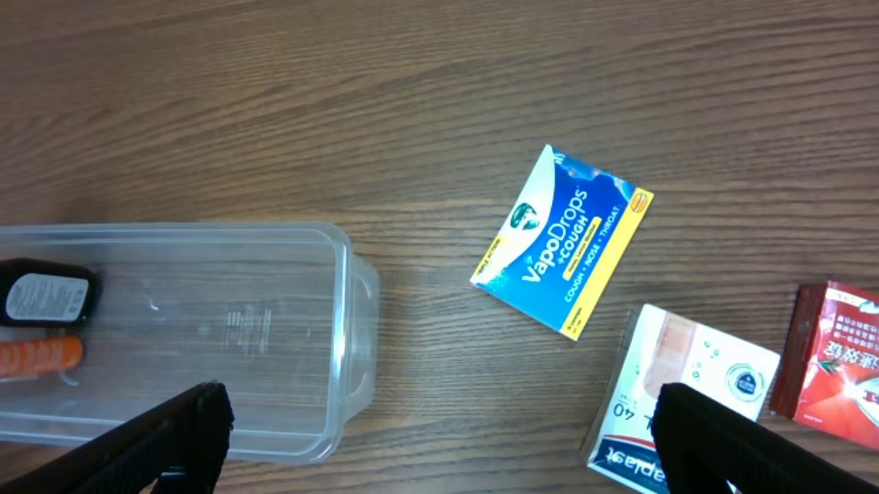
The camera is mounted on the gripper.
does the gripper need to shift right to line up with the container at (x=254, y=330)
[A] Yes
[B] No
[B]
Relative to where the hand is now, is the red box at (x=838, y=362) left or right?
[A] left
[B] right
[B]
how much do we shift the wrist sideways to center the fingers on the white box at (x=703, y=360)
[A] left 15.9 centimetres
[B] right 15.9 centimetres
[B]
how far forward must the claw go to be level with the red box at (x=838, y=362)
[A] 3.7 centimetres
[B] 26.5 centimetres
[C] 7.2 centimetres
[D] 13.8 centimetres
[D]
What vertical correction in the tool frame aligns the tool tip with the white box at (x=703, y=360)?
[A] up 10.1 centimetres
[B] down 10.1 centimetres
[B]
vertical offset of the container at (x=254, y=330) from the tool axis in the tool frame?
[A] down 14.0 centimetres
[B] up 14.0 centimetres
[A]
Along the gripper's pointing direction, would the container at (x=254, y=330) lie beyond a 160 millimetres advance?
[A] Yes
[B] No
[A]
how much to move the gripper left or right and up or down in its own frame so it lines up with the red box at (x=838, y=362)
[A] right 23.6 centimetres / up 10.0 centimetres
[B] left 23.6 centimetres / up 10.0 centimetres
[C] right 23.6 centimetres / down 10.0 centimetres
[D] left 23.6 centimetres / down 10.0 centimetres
[C]
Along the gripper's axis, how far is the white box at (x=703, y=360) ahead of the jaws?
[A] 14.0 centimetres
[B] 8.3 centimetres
[A]
